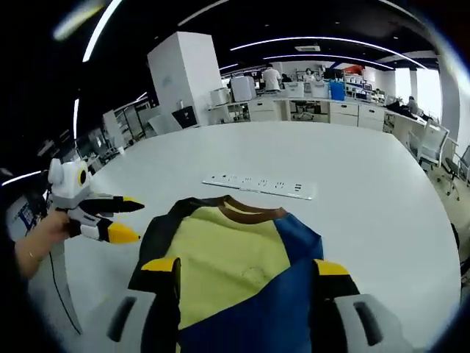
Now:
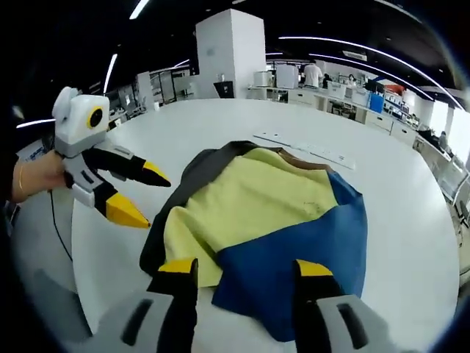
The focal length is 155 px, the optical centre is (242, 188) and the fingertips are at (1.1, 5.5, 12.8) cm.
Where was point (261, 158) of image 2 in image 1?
[206, 217]
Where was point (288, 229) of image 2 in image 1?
[231, 309]
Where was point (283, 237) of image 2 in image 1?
[228, 317]
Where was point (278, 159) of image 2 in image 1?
[221, 217]
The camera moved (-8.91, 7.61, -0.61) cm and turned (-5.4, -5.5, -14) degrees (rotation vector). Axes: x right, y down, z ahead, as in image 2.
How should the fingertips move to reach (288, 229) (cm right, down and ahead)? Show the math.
Same point in image 1: (231, 309)
Lens distortion: too large to triangulate
Depth by eye ≈ 15.3 cm
Right of the camera ≈ 4.8 cm
Down from the camera ≈ 4.4 cm
From the fingertips = (right, down, depth) - fingertips = (4.8, 4.4, 15.3) - (1.1, 5.5, 12.8) = (3.7, -1.1, 2.5) cm
Between the fingers? no
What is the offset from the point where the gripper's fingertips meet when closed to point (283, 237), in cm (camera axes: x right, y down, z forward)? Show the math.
Same point in image 1: (228, 317)
Lens distortion: too large to triangulate
Depth by eye ≈ 14.7 cm
Right of the camera ≈ 4.2 cm
Down from the camera ≈ 5.0 cm
From the fingertips = (right, down, depth) - fingertips = (4.2, 5.0, 14.7) - (1.1, 5.5, 12.8) = (3.1, -0.5, 1.9) cm
Between the fingers? no
